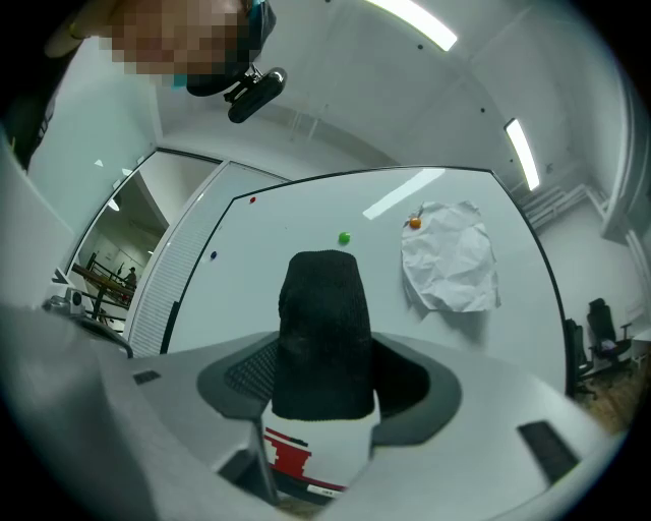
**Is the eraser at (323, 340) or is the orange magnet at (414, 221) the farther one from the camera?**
The orange magnet.

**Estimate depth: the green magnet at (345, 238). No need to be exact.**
39 centimetres.

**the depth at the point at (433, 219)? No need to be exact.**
35 centimetres.

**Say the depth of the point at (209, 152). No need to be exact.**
130 centimetres.

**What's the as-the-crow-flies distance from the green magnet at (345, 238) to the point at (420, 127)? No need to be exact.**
267 centimetres.

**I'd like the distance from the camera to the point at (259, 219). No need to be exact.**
57 centimetres.

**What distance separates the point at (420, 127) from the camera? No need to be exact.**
165 centimetres.

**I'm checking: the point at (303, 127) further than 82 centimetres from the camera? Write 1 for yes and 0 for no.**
1

